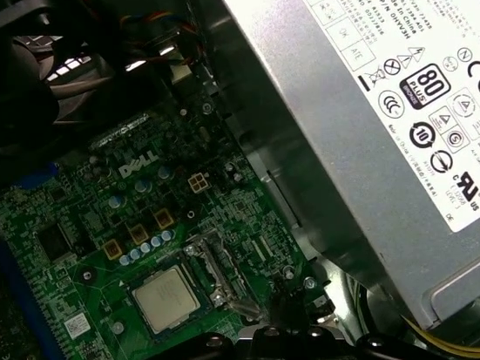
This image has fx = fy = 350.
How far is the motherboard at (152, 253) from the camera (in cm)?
22.0
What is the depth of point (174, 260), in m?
0.218
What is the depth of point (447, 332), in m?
0.231
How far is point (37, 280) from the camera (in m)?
0.215
